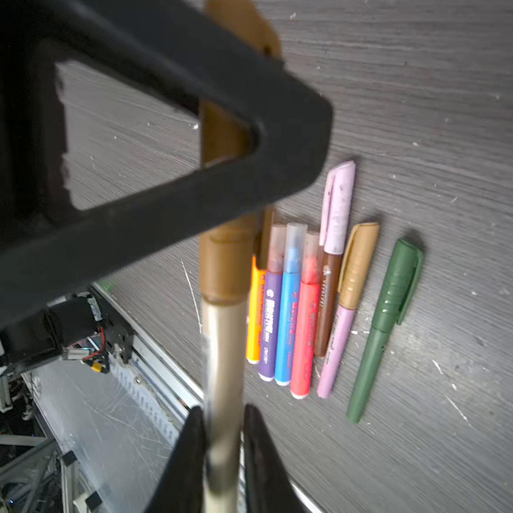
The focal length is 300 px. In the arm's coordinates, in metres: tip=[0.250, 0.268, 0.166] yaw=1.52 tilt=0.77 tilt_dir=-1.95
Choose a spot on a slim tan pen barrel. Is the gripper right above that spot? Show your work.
Slim tan pen barrel: at (224, 350)
Going straight down, the gripper lands at: (374, 285)
Error right in the image ≈ 0.007 m (measured parallel to the ground, though from here the point appears left of the landing spot)
Error up in the image ≈ 0.030 m (measured parallel to the ground, though from here the point appears below the landing spot)
Image right, in the arm's axes = (cos(yaw), sin(yaw)) = (cos(1.52), sin(1.52)) = (0.051, 0.999)
Image up, in the arm's axes = (-sin(yaw), cos(yaw)) = (-0.999, 0.051)
Move = error right * image right + error up * image up = 0.007 * (0.051, 0.999) + 0.030 * (-0.999, 0.051) = (-0.030, 0.009) m
Goal = tip + move = (0.250, 0.268) + (-0.030, 0.009) = (0.220, 0.277) m
Length of the move = sqrt((-0.030)^2 + 0.009^2) = 0.031 m
Lined up (within 0.02 m)? 0.031 >= 0.02, so no
